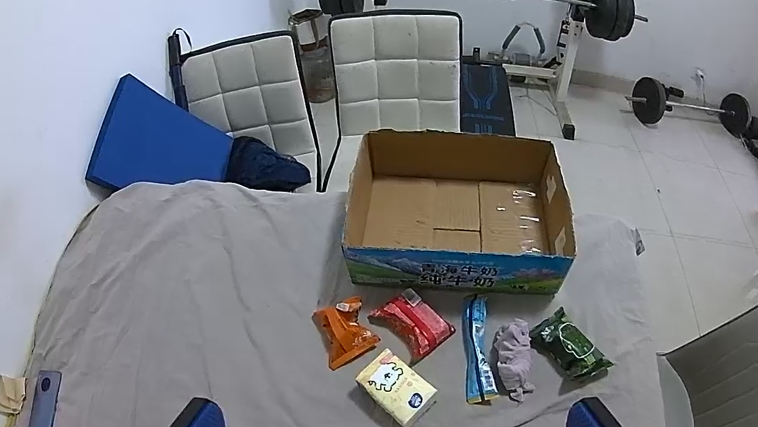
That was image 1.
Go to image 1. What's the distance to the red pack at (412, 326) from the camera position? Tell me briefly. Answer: Somewhere near 23 inches.
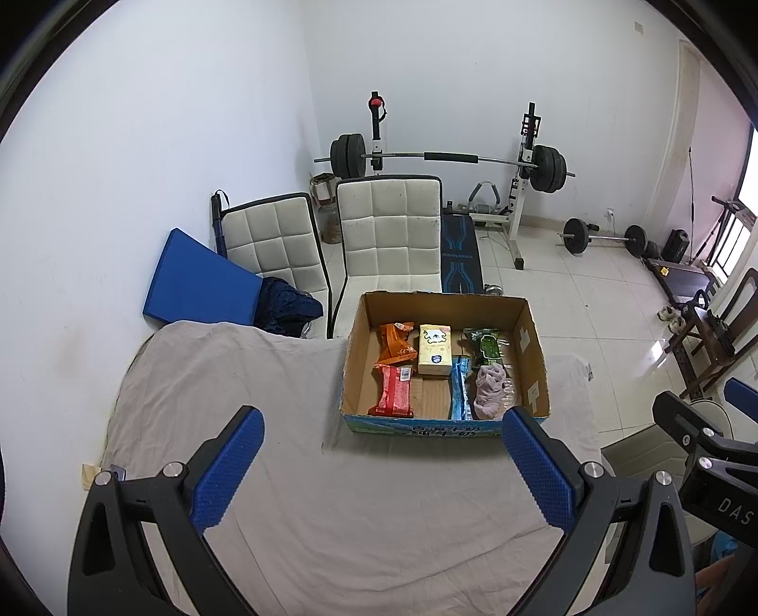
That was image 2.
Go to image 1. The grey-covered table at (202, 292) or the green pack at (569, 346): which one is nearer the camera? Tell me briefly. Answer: Should be the green pack.
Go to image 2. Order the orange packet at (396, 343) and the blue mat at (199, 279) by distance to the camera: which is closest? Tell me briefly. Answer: the orange packet
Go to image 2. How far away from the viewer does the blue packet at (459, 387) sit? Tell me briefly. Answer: Around 20 inches.
